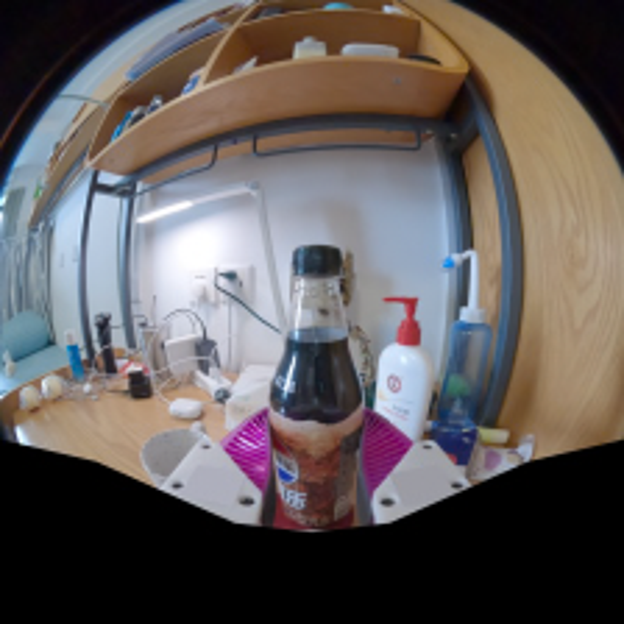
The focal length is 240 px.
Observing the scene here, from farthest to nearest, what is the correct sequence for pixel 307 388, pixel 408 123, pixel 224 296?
pixel 224 296 > pixel 408 123 > pixel 307 388

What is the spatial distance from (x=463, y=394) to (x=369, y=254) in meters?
0.318

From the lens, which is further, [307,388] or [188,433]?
[188,433]

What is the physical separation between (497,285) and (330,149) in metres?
0.358

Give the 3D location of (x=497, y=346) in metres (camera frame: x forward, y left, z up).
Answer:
(0.268, -0.260, -0.051)

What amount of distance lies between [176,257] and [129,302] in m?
0.229

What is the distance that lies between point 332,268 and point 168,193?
26.51 inches

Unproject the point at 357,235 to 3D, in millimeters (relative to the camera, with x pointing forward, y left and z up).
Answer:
(474, -90, 153)

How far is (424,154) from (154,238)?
0.729m

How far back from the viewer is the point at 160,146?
1.110 ft

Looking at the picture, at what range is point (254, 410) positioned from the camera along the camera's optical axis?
305 mm

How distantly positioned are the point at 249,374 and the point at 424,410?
1.171 feet

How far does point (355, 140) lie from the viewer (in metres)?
0.424

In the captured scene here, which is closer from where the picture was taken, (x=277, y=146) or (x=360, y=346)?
(x=360, y=346)

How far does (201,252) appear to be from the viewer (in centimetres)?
53.7

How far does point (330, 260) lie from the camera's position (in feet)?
0.339

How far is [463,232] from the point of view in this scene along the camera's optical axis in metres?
0.389

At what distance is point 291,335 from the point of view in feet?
0.356

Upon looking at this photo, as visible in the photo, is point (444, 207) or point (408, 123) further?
point (444, 207)

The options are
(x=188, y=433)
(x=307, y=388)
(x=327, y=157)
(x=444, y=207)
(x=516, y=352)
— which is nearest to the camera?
(x=307, y=388)

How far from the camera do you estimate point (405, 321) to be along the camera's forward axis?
25.1cm

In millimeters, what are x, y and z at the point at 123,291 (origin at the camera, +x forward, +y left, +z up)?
(562, 569, 59)

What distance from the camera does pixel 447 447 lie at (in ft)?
0.761
